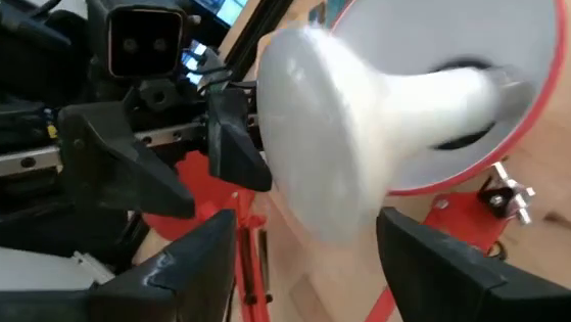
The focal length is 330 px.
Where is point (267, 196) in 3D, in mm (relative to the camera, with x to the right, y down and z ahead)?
(-23, 45, 419)

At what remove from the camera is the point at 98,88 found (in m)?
0.201

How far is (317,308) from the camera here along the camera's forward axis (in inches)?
12.02

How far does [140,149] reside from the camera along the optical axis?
16.1 cm

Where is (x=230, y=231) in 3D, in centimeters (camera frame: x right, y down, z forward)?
(-1.5, 1.9, 9.1)

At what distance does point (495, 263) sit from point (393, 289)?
0.032m

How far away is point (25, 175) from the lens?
17.0 centimetres

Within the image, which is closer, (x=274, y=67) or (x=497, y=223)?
(x=274, y=67)

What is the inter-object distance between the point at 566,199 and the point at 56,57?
34.1 centimetres

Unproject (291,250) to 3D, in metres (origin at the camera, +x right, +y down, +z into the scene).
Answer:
(0.006, 0.096, 0.354)

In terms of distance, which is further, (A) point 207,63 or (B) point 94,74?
(A) point 207,63

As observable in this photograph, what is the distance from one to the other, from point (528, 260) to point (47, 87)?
1.097 ft

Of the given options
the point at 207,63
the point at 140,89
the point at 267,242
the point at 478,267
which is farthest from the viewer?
the point at 207,63

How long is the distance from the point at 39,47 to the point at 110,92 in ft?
0.211

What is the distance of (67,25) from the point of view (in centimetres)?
25.1

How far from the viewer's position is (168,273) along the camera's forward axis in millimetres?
63

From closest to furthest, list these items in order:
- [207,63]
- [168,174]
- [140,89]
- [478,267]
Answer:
[478,267] < [168,174] < [140,89] < [207,63]

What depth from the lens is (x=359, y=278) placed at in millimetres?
285

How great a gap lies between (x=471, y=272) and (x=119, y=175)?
0.162 m

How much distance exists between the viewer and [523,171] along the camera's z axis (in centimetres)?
22.5

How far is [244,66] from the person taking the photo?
1.904ft

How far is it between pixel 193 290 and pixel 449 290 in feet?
0.172

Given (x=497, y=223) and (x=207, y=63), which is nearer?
(x=497, y=223)
